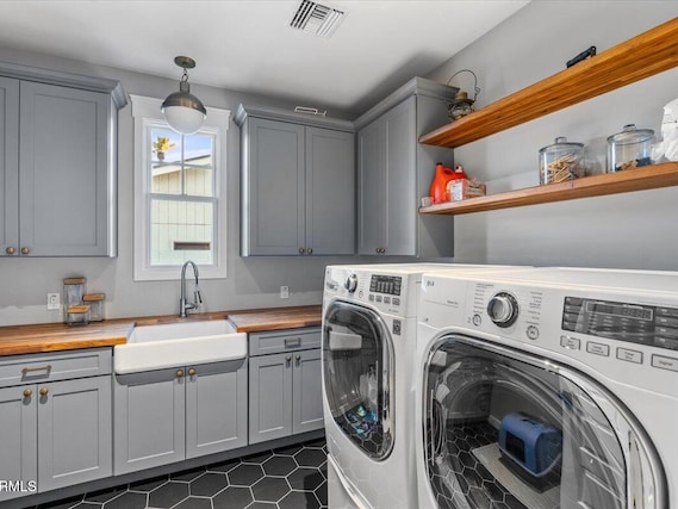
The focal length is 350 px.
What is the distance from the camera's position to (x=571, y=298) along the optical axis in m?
0.72

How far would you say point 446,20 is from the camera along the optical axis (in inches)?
82.3

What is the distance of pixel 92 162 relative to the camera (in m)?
2.22

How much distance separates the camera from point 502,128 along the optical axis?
2.09 m

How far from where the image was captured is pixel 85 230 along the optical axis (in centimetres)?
220

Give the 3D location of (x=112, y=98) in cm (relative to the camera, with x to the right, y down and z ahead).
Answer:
(-149, -103, 229)

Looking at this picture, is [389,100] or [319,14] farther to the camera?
[389,100]

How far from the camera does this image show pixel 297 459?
2.34m

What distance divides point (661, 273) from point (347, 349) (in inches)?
44.8

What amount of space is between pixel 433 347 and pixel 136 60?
2.77 meters

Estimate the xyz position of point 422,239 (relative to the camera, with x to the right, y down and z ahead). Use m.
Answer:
(0.55, -0.10, 2.36)

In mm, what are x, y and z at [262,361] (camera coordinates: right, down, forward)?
(-511, 716, 2338)

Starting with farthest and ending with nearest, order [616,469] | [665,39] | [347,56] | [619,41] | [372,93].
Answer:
[372,93] > [347,56] > [619,41] > [665,39] > [616,469]

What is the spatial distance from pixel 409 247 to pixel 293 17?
1560 mm

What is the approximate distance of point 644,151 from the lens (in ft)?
4.40

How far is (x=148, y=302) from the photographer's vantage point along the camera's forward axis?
8.70 feet

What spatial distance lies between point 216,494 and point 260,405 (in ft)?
1.72

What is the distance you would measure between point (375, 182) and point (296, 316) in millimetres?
1206

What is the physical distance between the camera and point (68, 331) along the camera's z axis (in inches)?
82.4

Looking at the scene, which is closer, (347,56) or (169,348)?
(169,348)

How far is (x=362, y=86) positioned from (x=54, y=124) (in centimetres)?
216

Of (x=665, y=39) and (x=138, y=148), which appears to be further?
(x=138, y=148)

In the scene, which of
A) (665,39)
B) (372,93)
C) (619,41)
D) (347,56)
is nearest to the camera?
(665,39)
